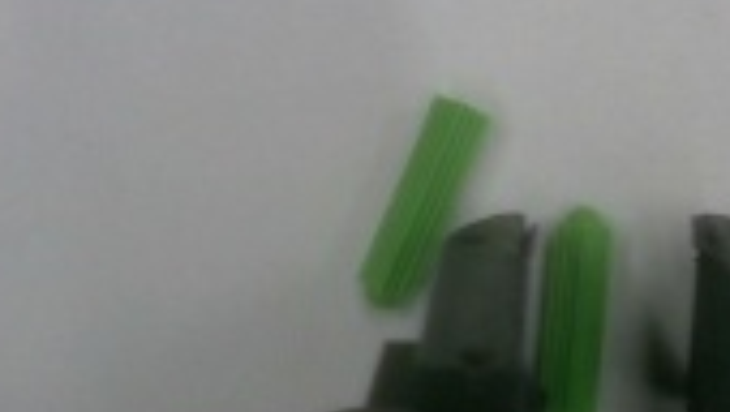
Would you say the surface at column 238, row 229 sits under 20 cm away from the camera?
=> Yes.
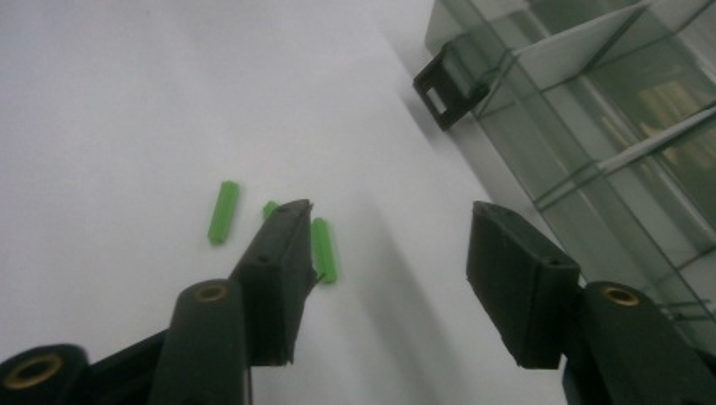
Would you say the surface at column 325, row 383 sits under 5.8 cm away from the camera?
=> No.
